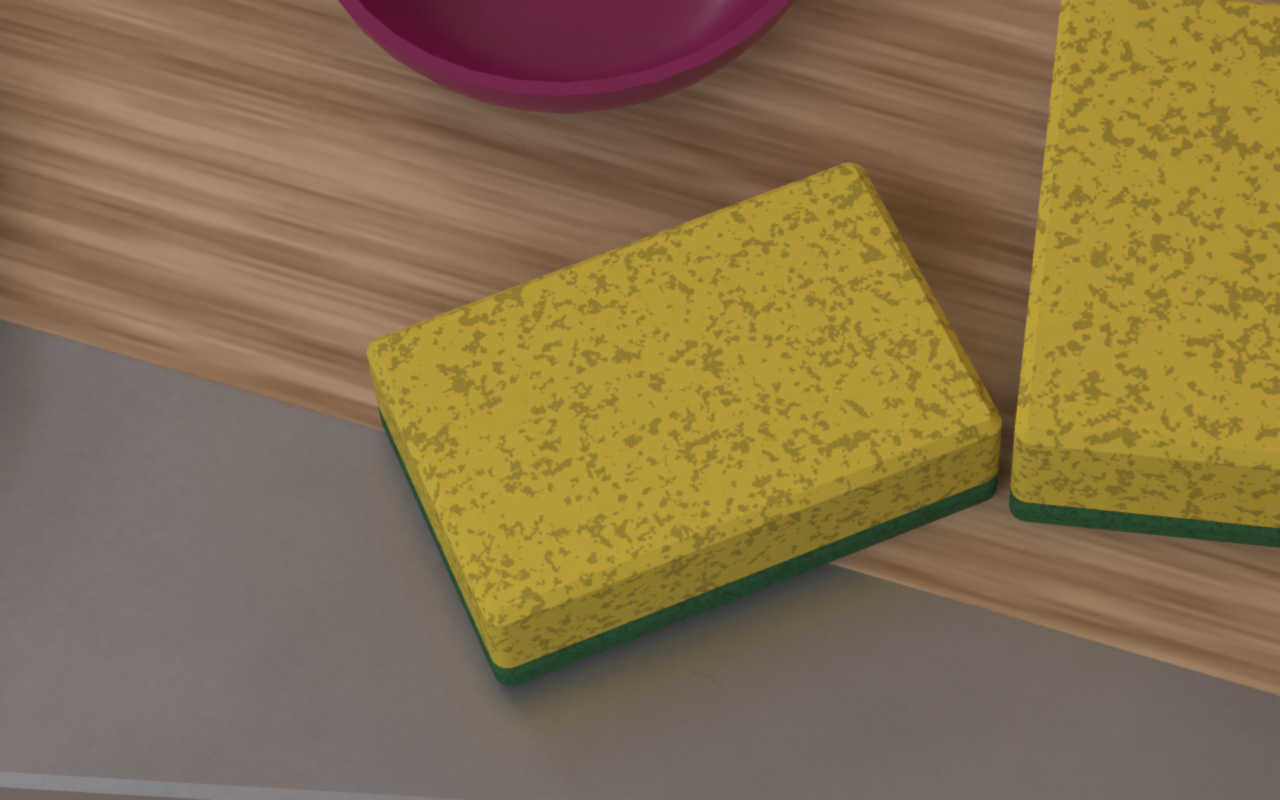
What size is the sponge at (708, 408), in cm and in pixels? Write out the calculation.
Physical span ≈ 9.8 cm
Edges: (425, 520), (944, 316)
Span in the image = sqrt((944 - 425)^2 + (520 - 316)^2) = 558 px
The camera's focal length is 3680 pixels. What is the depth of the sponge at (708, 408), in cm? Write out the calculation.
Distance from the camera = focal length * physical span / span in the image = 3680 * 9.8 / 558 = 64.6 cm
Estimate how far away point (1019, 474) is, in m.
0.638
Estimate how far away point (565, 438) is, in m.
0.635
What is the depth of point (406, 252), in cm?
68.8
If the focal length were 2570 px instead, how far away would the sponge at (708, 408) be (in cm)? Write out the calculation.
Distance from the camera = focal length * physical span / span in the image = 2570 * 9.8 / 558 = 45.1 cm
